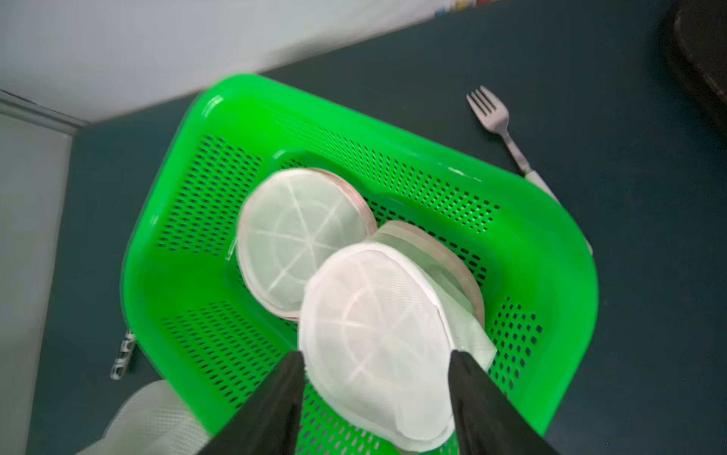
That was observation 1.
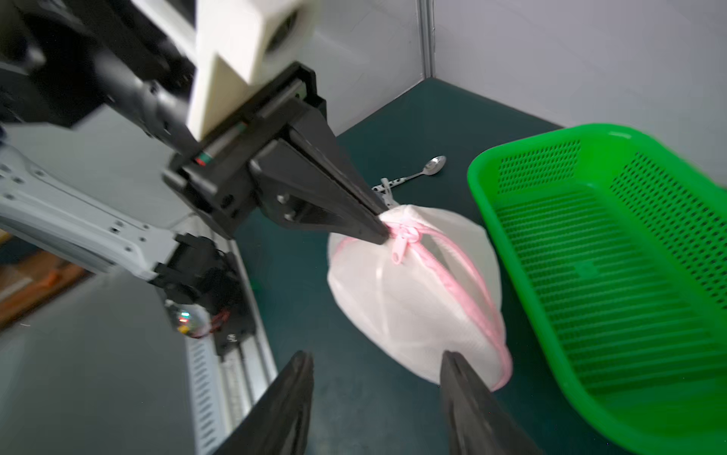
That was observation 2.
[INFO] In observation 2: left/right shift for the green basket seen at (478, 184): right by 15.8 cm
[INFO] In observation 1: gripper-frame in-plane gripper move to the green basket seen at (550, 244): right by 11.3 cm, up by 0.2 cm
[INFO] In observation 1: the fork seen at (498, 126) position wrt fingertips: right by 12.4 cm, up by 5.3 cm, forward by 20.6 cm
